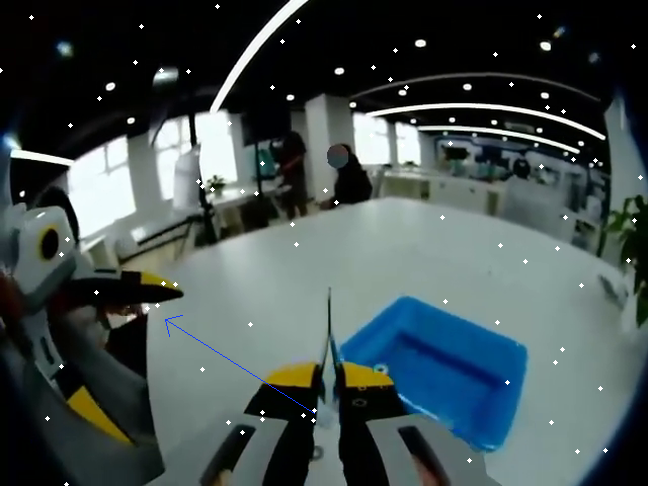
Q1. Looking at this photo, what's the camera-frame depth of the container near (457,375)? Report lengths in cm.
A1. 18.2 cm

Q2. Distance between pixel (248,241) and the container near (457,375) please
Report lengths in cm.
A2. 63.3 cm

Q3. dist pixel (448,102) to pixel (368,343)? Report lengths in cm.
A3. 515.9 cm

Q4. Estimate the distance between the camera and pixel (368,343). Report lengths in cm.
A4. 21.2 cm

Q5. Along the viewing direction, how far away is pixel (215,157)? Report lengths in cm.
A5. 360.9 cm

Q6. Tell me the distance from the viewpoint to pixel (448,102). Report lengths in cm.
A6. 312.2 cm

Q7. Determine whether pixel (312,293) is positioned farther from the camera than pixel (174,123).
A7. no

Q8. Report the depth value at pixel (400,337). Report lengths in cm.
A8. 24.6 cm

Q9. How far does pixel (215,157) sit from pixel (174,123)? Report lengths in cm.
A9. 127.5 cm

